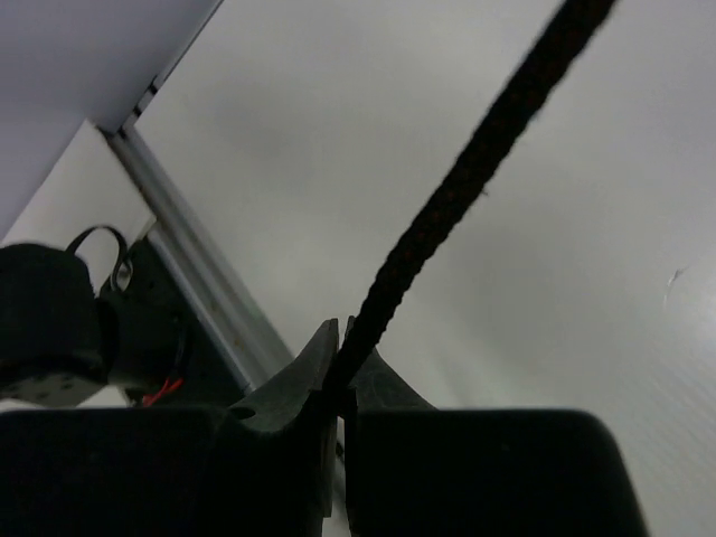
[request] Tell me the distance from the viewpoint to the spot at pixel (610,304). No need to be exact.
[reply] 22 cm.
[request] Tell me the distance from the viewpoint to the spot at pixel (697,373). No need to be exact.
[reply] 20 cm.
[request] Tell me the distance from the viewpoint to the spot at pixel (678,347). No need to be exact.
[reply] 20 cm.
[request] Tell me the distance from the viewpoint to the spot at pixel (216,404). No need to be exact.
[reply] 31 cm.
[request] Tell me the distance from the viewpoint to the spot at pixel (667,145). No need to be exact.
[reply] 22 cm.
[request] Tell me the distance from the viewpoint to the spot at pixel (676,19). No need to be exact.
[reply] 23 cm.
